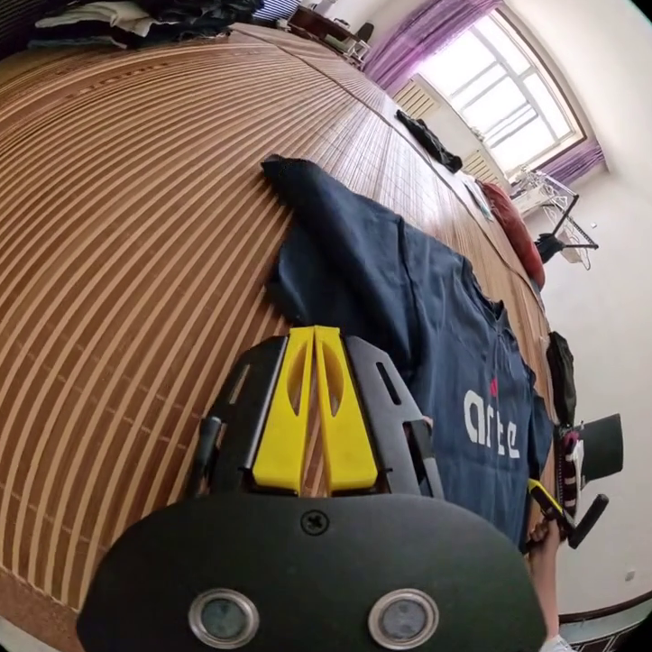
[request] Estimate how far from the lens the spot at [469, 131] is. Use cm. Leave out the unit.
[reply] 275.4
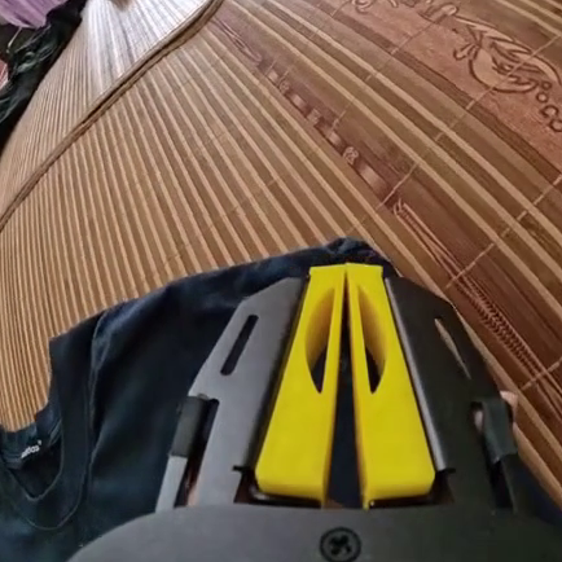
[request] Estimate how far from the lens the spot at [521, 412] is. Use cm. Leave out the unit.
[reply] 15.0
